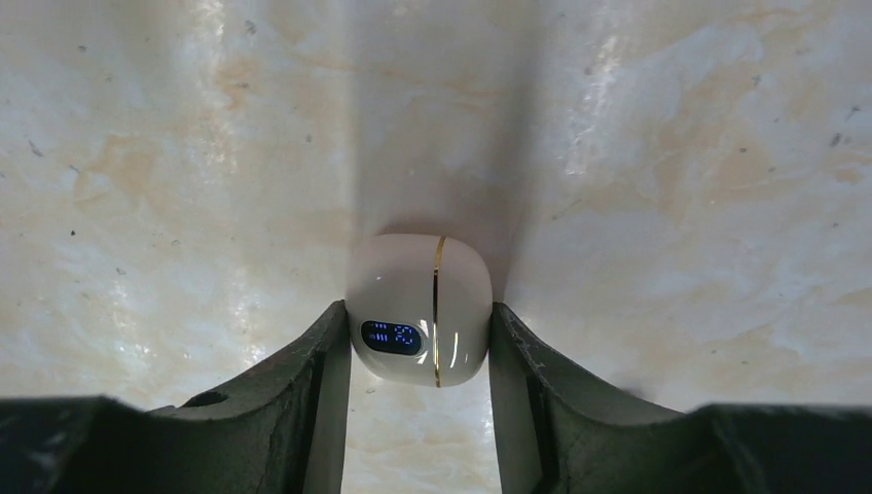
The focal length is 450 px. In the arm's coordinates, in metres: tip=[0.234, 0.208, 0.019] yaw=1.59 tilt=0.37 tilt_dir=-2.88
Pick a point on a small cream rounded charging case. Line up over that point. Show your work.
Small cream rounded charging case: at (419, 297)
Where the gripper would land: (424, 311)
Error right in the image ≈ 0.000 m
Error up in the image ≈ 0.018 m
Image right, in the arm's axes = (cos(yaw), sin(yaw)) = (cos(1.59), sin(1.59)) = (-0.019, 1.000)
Image up, in the arm's axes = (-sin(yaw), cos(yaw)) = (-1.000, -0.019)
Move = error right × image right + error up × image up = 0.000 × (-0.019, 1.000) + 0.018 × (-1.000, -0.019) = (-0.018, 0.000) m
New position = tip + move = (0.234, 0.208) + (-0.018, 0.000) = (0.216, 0.208) m
Length of the move = √((-0.018)² + 0.000²) = 0.018 m
Already lined up (within 0.02 m)? 0.018 < 0.02, so yes
